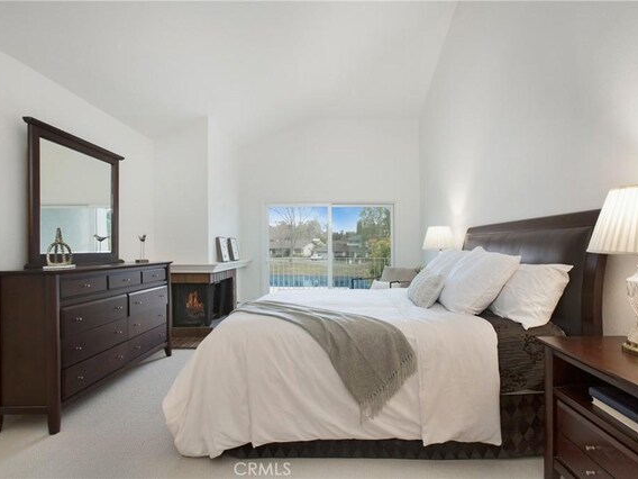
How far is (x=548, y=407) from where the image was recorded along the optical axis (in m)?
1.36

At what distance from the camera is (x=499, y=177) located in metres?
2.74

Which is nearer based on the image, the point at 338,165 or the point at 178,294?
the point at 178,294

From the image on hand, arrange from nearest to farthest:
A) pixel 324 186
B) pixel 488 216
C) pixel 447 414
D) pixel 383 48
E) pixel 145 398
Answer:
pixel 447 414 → pixel 145 398 → pixel 488 216 → pixel 383 48 → pixel 324 186

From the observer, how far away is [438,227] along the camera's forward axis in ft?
12.5

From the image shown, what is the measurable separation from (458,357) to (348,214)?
4037 millimetres

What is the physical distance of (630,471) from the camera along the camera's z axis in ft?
3.20

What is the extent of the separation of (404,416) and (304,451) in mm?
556

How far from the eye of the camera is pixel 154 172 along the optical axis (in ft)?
13.6

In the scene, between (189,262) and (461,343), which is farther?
(189,262)

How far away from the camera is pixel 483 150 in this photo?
118 inches

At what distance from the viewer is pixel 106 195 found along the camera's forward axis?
3187 millimetres

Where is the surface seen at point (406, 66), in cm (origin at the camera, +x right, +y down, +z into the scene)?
(115, -227, 430)

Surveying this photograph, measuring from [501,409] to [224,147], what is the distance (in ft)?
14.1

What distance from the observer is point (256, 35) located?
302 cm

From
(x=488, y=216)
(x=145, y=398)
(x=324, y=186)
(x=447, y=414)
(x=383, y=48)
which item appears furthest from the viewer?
(x=324, y=186)

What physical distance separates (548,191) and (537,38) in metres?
1.05

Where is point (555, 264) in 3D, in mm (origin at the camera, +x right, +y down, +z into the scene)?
(1330, 142, 1811)

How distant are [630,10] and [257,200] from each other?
4.67 metres

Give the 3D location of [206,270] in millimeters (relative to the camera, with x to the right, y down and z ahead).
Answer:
(-1358, 373, 4030)

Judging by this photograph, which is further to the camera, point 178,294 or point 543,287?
point 178,294

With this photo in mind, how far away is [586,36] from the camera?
1.75 meters

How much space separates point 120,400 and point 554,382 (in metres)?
2.72
